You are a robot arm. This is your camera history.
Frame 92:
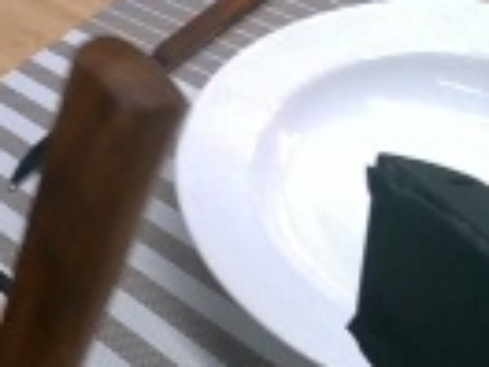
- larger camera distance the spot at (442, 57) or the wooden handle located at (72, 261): the spot at (442, 57)
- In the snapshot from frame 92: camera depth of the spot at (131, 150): 10 cm
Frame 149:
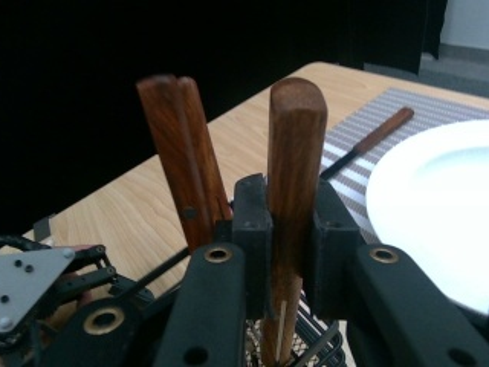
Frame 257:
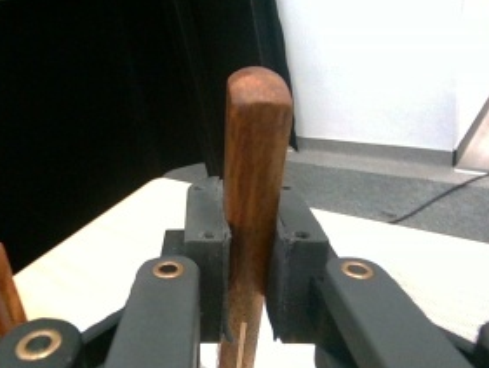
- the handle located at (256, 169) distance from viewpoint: 8 cm
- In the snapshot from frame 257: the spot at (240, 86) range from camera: 7 cm
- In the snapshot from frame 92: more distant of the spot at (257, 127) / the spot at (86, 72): the spot at (257, 127)
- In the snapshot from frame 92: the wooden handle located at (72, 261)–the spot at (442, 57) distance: 30 cm
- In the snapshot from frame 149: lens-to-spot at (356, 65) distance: 150 cm
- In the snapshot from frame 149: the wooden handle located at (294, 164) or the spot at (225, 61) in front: the wooden handle located at (294, 164)
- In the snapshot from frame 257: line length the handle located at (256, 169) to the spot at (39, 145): 136 cm
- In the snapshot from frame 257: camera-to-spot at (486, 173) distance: 163 cm
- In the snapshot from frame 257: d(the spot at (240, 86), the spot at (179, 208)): 57 cm
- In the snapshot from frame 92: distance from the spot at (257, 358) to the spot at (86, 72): 21 cm
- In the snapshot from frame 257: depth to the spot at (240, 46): 144 cm
